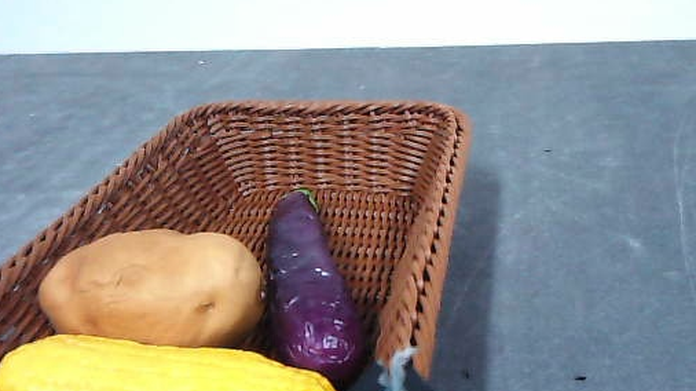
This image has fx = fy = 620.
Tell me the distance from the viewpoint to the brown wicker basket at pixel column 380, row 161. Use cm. roughly 40.9 cm
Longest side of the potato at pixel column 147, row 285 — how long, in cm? roughly 8.8 cm
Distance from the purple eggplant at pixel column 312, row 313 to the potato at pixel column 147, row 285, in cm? roughly 6.7 cm
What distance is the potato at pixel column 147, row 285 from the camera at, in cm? roughly 24.9 cm
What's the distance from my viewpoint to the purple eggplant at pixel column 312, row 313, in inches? roughly 10.0 in
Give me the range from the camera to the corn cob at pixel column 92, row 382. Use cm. roughly 22.6 cm
